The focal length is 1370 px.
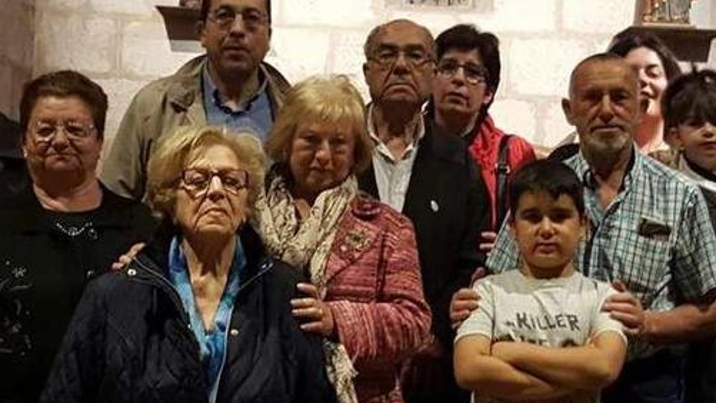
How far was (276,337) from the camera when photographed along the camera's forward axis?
2.45 metres

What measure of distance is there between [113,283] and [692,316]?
3.92 feet

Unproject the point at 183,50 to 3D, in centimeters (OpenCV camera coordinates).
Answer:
(-88, -76, 697)

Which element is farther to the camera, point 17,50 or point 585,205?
point 17,50

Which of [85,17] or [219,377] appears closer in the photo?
[219,377]

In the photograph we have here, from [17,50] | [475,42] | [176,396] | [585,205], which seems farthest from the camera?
[17,50]

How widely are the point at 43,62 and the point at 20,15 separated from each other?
1.19 feet

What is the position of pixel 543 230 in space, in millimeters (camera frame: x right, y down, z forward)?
(365, 58, 2689)

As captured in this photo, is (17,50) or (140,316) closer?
(140,316)

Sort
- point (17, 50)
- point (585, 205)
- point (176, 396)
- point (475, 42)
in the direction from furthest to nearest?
point (17, 50)
point (475, 42)
point (585, 205)
point (176, 396)

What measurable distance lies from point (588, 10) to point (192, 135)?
4790 mm

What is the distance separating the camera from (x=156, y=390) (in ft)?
7.68

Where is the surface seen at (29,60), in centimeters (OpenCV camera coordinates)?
(-164, -70, 688)

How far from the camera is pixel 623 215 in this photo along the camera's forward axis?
288cm

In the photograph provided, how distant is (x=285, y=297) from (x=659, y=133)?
1757mm

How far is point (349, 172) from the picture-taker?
282 cm

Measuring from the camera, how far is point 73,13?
697 centimetres

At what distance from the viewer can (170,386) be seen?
7.68 feet

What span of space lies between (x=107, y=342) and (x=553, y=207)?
90 cm

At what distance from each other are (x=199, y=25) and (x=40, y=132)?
0.83 metres

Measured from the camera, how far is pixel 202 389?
2358 millimetres

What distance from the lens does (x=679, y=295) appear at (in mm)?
2902

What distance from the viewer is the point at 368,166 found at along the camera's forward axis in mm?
2932
